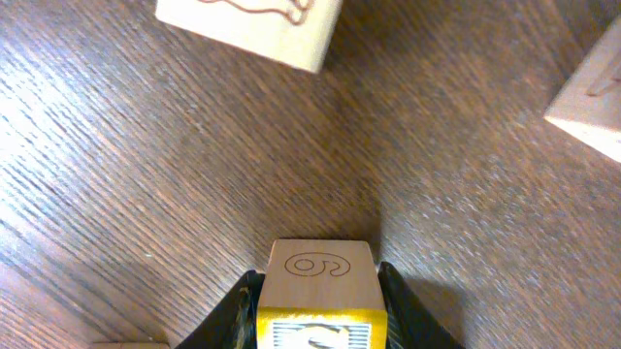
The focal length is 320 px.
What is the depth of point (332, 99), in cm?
8.9
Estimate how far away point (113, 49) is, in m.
0.085
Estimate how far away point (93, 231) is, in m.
0.101
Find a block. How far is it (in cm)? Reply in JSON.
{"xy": [322, 310], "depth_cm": 7.0}
